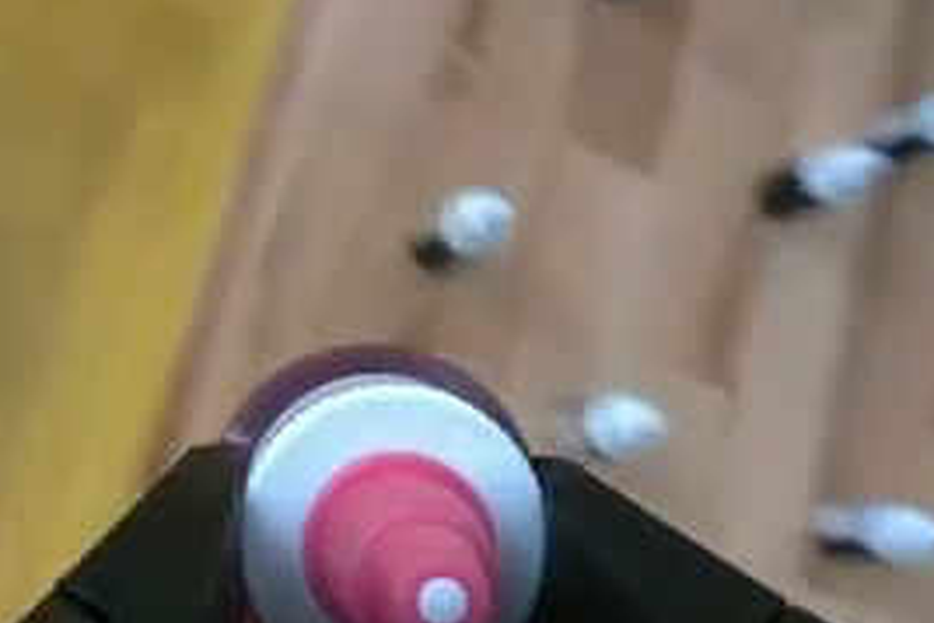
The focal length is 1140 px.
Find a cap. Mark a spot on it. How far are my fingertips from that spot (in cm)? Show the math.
Where the fingertips would meet: pixel (418, 521), depth ≈ 11.0 cm
Cap: pixel (400, 540), depth ≈ 8.8 cm
Ahead = object depth - fingertip depth = 8.8 - 11.0 = -2.2 cm
Right of the fingertips ≈ -0.3 cm
Down from the fingertips ≈ -0.2 cm
Distance = √(ahead² + right² + down²) = √((-2.2)² + (-0.3)² + (-0.2)²) = 2.2 cm
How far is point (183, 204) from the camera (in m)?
0.348
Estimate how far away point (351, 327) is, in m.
0.358
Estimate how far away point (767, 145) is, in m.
0.418
